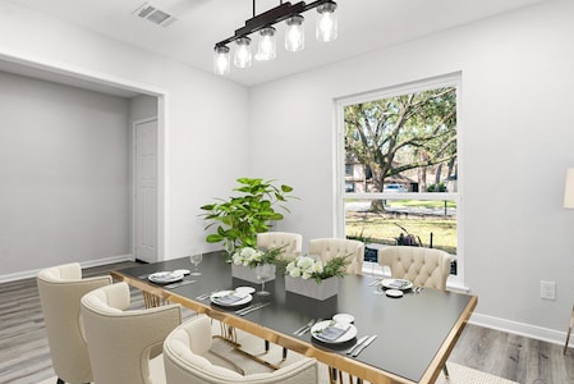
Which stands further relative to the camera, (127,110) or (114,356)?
(127,110)

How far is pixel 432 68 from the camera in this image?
345cm

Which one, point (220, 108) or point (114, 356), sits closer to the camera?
point (114, 356)

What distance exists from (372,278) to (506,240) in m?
1.68

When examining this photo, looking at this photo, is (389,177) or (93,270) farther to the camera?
(93,270)

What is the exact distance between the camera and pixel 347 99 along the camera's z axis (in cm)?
413

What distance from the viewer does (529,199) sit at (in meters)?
3.01

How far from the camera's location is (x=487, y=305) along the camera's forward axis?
3200 mm

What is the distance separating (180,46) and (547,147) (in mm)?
3520

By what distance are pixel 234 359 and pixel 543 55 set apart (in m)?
3.41

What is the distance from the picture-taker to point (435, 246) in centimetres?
369

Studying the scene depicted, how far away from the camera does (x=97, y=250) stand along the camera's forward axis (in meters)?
5.34

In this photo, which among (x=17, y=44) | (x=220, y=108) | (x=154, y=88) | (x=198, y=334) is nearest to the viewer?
(x=198, y=334)

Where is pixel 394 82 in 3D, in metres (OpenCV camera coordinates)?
(1.11, -1.15, 3.69)

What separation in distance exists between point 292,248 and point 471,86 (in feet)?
7.25

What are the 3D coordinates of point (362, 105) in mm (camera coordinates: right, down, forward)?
(866, -1012, 4103)

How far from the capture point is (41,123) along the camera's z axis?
470 cm

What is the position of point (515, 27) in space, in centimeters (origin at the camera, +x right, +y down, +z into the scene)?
(191, -139, 304)

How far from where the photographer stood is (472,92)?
327 cm

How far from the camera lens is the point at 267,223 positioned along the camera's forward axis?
478 cm

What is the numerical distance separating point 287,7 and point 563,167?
250 cm

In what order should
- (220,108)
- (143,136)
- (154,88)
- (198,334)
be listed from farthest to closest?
(143,136) → (220,108) → (154,88) → (198,334)

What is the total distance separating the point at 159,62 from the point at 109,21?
81cm
